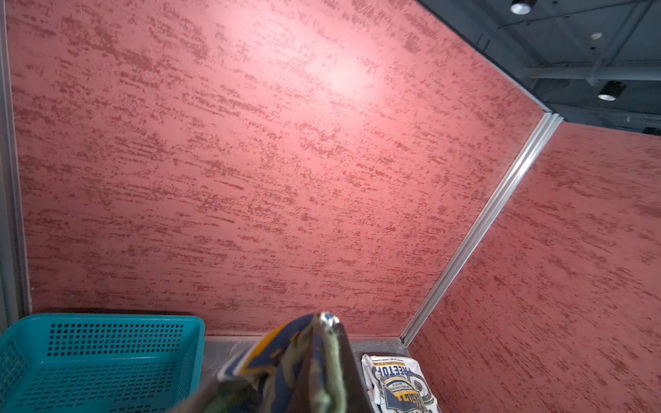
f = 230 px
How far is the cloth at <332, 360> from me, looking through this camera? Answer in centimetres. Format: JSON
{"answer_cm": 7}
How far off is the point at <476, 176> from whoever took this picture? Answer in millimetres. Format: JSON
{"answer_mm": 754}
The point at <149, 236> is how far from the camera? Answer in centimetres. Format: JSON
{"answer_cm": 54}
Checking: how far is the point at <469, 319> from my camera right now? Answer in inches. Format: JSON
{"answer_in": 32}
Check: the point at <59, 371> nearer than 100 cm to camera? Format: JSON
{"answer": true}
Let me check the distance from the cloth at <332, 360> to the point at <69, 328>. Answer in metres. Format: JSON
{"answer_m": 0.76}
